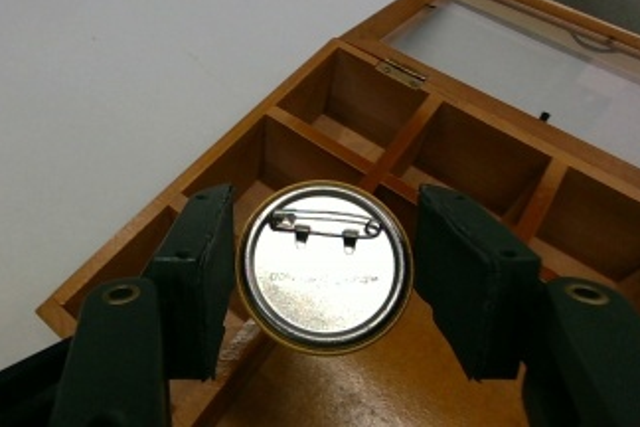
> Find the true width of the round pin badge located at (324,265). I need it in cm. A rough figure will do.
4 cm
